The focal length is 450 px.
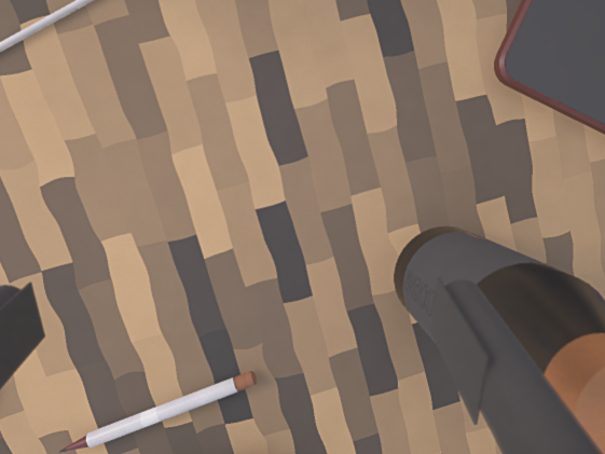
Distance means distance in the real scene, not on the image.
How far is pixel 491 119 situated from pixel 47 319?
23.5cm

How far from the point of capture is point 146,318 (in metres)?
0.22

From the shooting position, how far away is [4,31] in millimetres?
191

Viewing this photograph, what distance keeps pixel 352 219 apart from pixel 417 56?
8.2 cm

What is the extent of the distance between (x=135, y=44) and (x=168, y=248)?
3.67 inches

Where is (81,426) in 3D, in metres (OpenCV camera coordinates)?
(-0.111, 0.100, 0.227)

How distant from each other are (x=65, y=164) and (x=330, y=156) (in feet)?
0.40

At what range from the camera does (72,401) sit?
0.22m

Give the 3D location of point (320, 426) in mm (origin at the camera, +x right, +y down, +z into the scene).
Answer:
(10, 105, 238)

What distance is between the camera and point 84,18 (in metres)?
0.19

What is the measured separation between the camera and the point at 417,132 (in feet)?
0.70

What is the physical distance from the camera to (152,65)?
0.651 ft

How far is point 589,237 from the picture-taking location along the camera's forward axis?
0.762ft

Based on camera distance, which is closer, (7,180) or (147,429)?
(7,180)

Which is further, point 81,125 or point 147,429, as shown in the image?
point 147,429

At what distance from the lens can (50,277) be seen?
212mm
